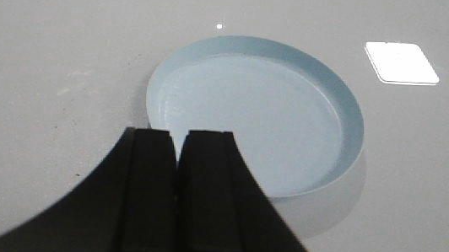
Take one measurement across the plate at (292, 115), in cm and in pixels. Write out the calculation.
True span ≈ 19.2 cm
Edges: (160, 63), (356, 157)
Span in pixels = sqrt((356 - 160)^2 + (157 - 63)^2) = 217 px
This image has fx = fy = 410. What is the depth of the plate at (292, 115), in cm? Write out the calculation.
Depth = focal length * true span / span in pixels = 410 * 19.2 / 217 = 36.3 cm
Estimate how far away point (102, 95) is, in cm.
38.4
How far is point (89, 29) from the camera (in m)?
0.460
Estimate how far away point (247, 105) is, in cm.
38.2
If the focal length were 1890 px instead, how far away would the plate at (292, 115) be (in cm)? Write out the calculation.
Depth = focal length * true span / span in pixels = 1890 * 19.2 / 217 = 167.2 cm
